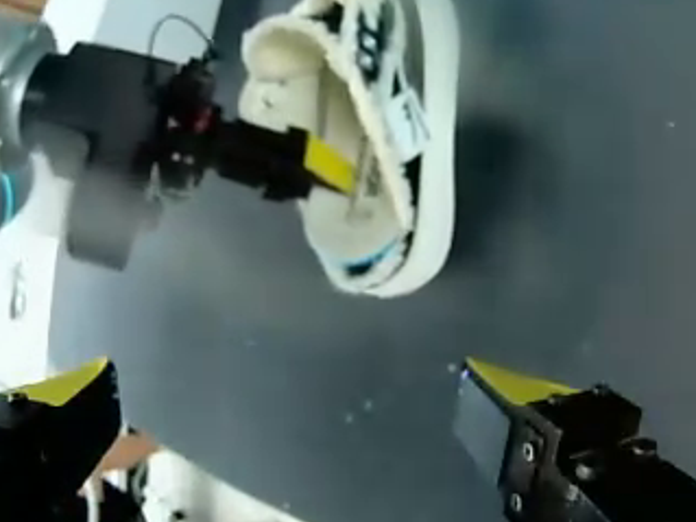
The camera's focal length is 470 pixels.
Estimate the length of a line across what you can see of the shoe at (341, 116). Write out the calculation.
Actual size ~ 13.3 cm
Opposite edges: (240, 113), (454, 120)
Size in pixels = sqrt((454 - 240)**2 + (120 - 113)**2) = 214 px
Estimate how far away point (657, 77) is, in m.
0.191
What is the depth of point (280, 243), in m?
0.370
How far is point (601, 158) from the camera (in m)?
0.212
